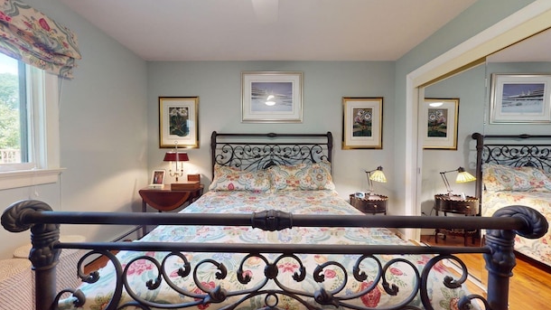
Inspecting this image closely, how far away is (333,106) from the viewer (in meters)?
3.17

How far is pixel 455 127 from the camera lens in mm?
2569

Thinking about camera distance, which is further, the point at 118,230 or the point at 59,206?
the point at 118,230

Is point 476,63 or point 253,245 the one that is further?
point 476,63

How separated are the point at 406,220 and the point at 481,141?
2.10 m

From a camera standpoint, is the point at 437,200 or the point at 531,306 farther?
the point at 437,200

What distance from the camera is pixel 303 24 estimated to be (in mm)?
2243

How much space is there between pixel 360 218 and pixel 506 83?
215cm

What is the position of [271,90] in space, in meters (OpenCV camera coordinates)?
(-0.06, -0.92, 3.14)

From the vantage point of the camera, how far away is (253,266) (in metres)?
0.95

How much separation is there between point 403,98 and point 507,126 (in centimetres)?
117

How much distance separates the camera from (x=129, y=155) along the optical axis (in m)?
2.82

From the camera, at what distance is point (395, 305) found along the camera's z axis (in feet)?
2.66

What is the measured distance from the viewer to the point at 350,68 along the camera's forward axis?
3150mm

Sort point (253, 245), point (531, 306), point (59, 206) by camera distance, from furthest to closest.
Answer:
point (59, 206)
point (531, 306)
point (253, 245)

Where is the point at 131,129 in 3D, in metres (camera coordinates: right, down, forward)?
(-1.89, -0.33, 2.84)

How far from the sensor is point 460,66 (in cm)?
208

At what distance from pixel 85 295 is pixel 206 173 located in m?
2.42

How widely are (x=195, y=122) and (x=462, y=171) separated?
335 centimetres

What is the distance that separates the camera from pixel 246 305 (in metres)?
0.81

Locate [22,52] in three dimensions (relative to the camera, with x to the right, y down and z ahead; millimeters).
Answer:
(-1820, -733, 1542)

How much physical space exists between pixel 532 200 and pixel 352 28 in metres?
2.14

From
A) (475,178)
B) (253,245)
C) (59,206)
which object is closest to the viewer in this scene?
(253,245)
